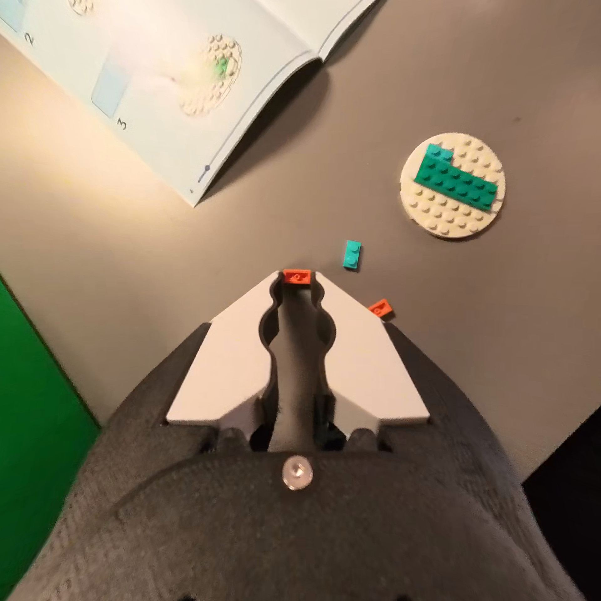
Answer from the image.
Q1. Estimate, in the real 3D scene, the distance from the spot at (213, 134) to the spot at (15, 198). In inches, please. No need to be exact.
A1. 5

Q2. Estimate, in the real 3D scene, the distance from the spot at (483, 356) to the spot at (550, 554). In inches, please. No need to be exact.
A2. 5

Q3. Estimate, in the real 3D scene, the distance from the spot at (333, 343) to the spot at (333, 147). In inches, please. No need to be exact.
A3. 5

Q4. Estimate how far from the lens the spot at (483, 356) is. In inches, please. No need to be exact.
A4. 6

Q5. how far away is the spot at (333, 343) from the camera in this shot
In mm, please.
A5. 86

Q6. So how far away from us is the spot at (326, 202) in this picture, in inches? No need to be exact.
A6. 6

